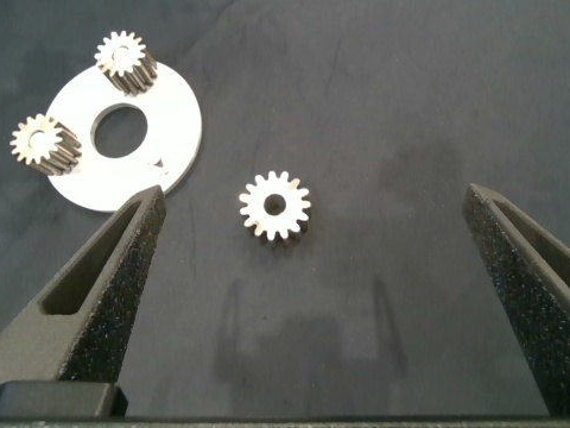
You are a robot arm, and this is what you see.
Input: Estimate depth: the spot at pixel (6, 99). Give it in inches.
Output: 13.5 inches
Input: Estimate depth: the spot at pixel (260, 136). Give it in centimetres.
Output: 31.7 centimetres
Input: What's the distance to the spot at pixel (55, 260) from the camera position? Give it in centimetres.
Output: 30.2 centimetres
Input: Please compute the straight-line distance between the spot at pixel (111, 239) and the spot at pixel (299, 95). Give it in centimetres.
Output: 25.5 centimetres
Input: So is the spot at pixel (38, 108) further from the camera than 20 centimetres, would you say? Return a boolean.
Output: True
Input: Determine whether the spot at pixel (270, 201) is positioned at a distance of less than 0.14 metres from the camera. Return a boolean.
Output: False
